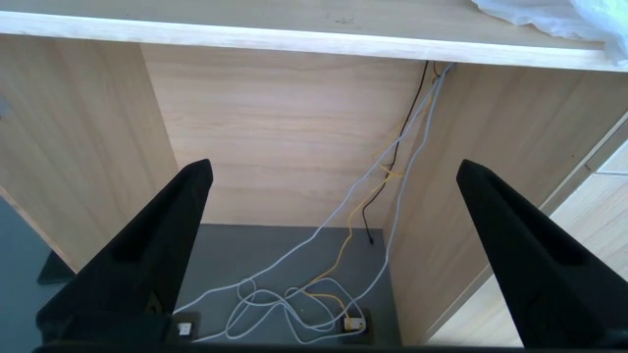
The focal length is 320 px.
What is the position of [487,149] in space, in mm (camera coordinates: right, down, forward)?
(325, -69, 625)

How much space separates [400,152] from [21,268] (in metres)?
1.203

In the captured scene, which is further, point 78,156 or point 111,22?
point 78,156

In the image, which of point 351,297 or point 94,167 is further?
point 351,297

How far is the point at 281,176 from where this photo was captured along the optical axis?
1.082 metres

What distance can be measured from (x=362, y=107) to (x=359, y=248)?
1.802ft

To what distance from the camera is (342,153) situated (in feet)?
3.324

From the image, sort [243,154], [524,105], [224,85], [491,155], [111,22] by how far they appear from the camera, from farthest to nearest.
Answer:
[243,154] > [224,85] > [491,155] > [524,105] > [111,22]

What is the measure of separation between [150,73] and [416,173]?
0.753 meters

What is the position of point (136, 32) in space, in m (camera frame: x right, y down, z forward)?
(-0.150, -0.130, 0.278)

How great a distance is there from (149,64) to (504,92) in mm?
774

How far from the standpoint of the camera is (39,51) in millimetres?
489

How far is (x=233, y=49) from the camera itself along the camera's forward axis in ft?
2.541

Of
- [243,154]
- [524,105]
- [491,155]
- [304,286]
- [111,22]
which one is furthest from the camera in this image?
[304,286]

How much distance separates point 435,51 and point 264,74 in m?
0.600

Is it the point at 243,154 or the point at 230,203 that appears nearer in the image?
the point at 243,154

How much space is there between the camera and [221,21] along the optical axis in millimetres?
281

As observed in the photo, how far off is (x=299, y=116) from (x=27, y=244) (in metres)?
0.961

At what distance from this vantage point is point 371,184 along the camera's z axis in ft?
3.616

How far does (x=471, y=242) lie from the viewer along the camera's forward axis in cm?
67.0

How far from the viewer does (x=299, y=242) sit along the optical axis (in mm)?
1217

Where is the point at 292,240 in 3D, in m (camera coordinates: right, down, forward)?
(-0.081, 0.203, 1.222)

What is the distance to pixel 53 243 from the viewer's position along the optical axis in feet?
1.787
